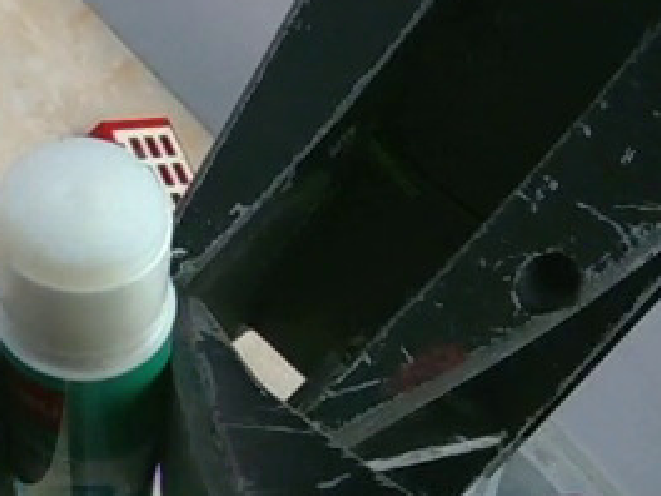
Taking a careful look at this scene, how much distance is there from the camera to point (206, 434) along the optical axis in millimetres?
98

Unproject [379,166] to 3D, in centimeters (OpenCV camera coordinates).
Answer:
(0.8, -1.4, 19.6)

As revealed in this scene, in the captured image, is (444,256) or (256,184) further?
(444,256)

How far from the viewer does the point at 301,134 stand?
0.556 feet

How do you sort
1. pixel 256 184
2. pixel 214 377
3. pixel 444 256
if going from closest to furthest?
pixel 214 377
pixel 256 184
pixel 444 256

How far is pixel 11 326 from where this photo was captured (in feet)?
0.365

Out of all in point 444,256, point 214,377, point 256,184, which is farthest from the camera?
point 444,256

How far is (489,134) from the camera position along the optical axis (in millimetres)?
186

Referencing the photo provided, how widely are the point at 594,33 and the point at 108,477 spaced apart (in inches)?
3.90

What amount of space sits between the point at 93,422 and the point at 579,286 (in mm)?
75

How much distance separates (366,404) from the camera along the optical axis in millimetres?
160

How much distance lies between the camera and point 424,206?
0.195 metres

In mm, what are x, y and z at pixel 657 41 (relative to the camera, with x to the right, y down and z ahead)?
(43, -28, 159)

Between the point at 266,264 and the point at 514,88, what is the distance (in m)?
0.049

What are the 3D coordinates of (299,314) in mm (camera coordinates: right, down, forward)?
(-7, 13, 214)

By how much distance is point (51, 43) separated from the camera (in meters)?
0.748

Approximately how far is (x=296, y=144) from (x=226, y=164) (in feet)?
0.037

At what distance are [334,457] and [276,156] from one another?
81 mm

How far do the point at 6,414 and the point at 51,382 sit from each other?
1.2cm

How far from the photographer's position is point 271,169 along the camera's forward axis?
16.9cm

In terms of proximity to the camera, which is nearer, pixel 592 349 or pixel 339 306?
pixel 592 349

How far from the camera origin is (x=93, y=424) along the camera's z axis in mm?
121
